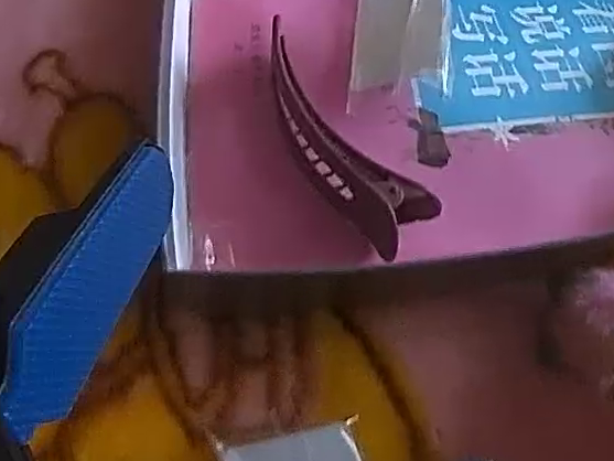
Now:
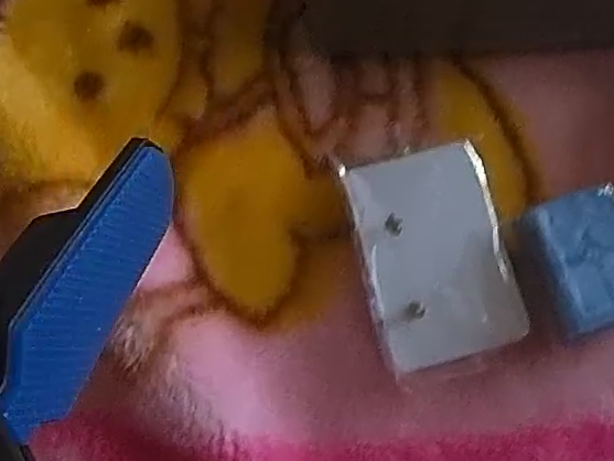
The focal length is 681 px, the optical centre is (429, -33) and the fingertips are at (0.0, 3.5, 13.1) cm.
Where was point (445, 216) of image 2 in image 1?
out of view
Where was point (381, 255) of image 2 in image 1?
out of view
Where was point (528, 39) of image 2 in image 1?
[412, 293]
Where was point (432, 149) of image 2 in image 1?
[308, 430]
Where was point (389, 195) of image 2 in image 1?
out of view
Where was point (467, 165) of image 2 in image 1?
[344, 449]
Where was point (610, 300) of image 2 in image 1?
out of view
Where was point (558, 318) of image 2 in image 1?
out of view
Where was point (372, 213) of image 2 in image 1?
out of view
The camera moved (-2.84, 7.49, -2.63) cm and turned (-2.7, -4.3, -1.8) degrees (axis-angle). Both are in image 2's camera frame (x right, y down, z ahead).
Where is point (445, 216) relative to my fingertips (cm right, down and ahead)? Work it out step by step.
Same point in image 1: out of view, so can't triangulate
Depth ≈ 19.1 cm
Right of the camera ≈ 0.5 cm
Down from the camera ≈ 7.3 cm
From the fingertips = (right, down, depth) - fingertips = (0.5, 7.3, 19.1) - (0.0, 3.5, 13.1) = (0.5, 3.8, 6.0) cm
Between the fingers? no
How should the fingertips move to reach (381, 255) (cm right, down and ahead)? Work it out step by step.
Same point in image 1: out of view, so can't triangulate
Depth ≈ 18.2 cm
Right of the camera ≈ -1.4 cm
Down from the camera ≈ 8.2 cm
From the fingertips = (right, down, depth) - fingertips = (-1.4, 8.2, 18.2) - (0.0, 3.5, 13.1) = (-1.4, 4.7, 5.1) cm
Between the fingers? no
